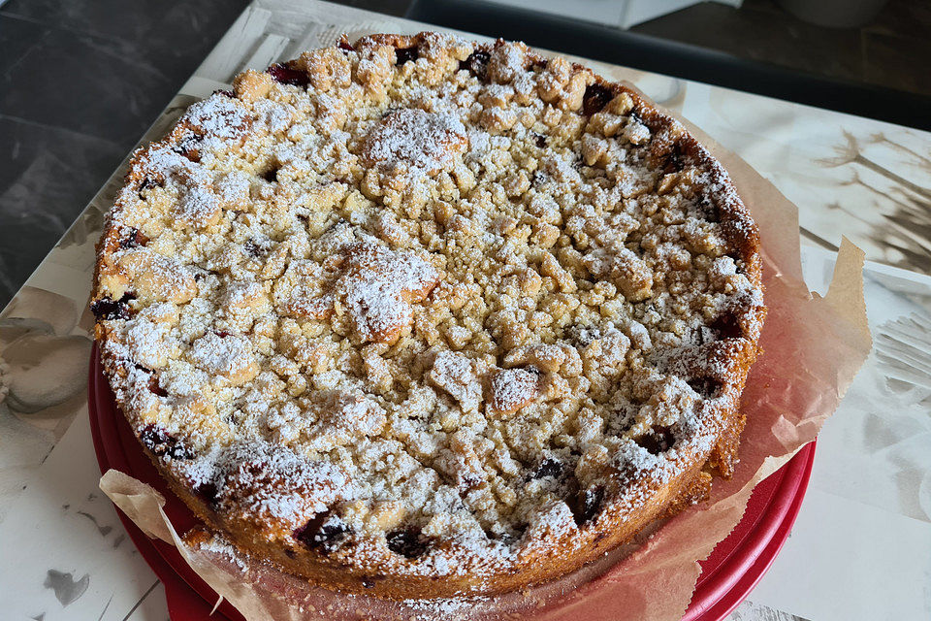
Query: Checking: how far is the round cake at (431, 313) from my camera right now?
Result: 468 mm
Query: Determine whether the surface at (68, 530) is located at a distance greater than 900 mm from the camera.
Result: Nope
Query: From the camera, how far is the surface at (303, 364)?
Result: 453 mm
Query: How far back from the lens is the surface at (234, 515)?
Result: 412 mm
